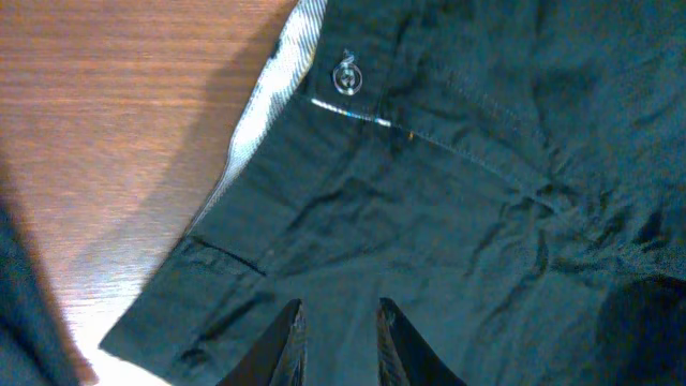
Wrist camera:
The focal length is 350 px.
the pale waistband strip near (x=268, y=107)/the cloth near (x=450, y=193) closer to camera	The pale waistband strip.
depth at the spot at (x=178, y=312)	20.6 cm.
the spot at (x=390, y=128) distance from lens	19.1 cm.
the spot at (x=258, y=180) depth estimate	18.6 cm.
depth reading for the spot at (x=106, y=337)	20.7 cm.
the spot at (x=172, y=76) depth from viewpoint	19.2 cm.
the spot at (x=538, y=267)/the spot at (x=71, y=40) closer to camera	The spot at (x=71, y=40).
